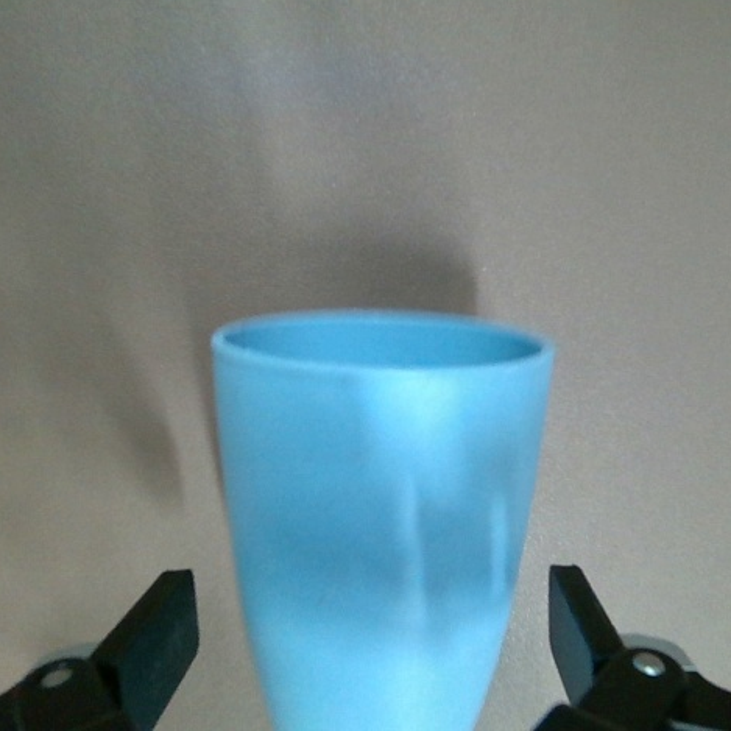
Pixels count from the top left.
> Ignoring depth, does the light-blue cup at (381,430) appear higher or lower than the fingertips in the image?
higher
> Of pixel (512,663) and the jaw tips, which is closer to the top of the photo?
the jaw tips
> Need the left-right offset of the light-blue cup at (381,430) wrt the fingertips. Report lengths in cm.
right 0.4
